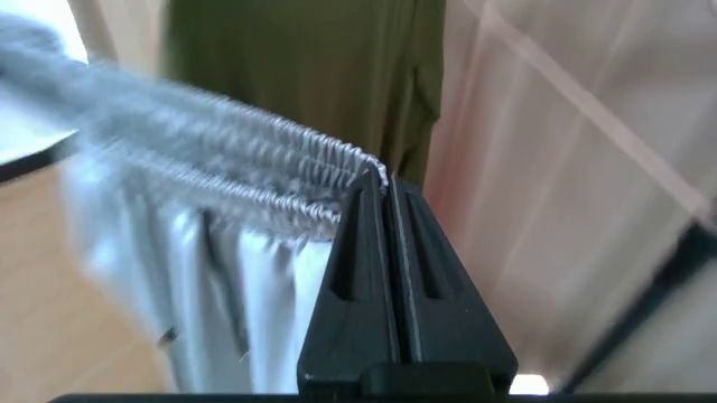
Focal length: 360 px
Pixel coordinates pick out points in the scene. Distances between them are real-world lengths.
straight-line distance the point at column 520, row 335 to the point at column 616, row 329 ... 7.9 inches
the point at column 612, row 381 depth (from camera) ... 29.5 inches
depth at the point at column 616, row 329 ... 26.1 inches
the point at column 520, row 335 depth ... 32.2 inches
